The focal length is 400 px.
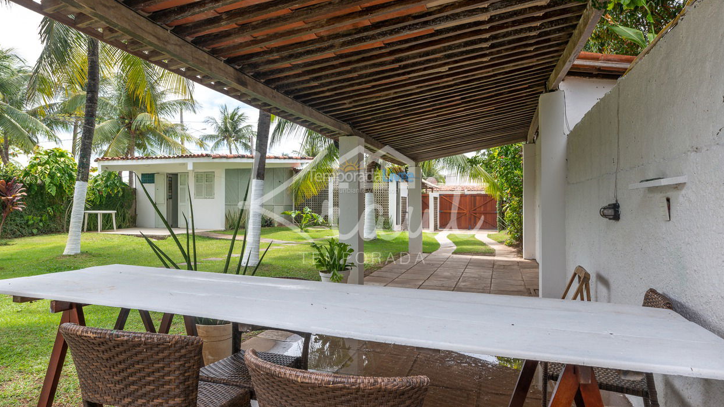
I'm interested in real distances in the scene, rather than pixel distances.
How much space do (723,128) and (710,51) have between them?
33cm

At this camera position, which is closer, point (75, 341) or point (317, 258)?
point (75, 341)

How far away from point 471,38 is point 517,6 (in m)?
0.47

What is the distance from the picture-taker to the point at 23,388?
264 cm

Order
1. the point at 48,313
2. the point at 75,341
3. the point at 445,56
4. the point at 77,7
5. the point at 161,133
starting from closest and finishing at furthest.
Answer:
the point at 75,341 < the point at 77,7 < the point at 445,56 < the point at 48,313 < the point at 161,133

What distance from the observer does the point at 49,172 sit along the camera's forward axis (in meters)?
10.1

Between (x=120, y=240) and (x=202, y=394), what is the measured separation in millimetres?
9641

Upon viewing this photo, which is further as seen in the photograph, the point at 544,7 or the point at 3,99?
the point at 3,99

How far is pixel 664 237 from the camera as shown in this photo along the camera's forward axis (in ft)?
6.12

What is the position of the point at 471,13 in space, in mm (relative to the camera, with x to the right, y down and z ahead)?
(716, -1251, 2595)

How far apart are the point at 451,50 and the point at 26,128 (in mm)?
24234

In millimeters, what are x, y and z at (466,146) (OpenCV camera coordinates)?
(2202, -1209, 8337)

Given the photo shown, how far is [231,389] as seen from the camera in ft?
5.67

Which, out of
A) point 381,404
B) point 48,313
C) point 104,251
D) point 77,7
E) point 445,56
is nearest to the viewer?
point 381,404

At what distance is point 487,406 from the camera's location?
2.44m

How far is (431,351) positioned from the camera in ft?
11.2

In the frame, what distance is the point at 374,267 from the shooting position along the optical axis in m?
7.53

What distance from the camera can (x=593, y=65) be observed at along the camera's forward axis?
4686 millimetres

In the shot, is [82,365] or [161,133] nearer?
[82,365]

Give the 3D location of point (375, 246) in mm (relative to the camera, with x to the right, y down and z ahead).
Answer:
(372, 1152, 10676)

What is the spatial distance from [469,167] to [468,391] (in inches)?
392

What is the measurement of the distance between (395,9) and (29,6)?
1885 mm

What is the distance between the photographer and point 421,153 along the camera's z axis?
8.56 m
